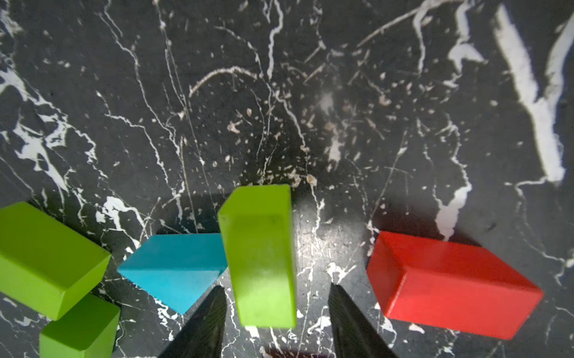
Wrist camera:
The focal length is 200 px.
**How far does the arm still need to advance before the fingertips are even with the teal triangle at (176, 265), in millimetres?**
5 mm

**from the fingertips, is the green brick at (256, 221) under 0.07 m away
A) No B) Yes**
B

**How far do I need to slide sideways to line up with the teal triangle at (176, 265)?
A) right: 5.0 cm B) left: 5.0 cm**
B

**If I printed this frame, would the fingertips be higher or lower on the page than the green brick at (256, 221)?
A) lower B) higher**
A

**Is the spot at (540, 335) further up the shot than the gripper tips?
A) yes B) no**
B

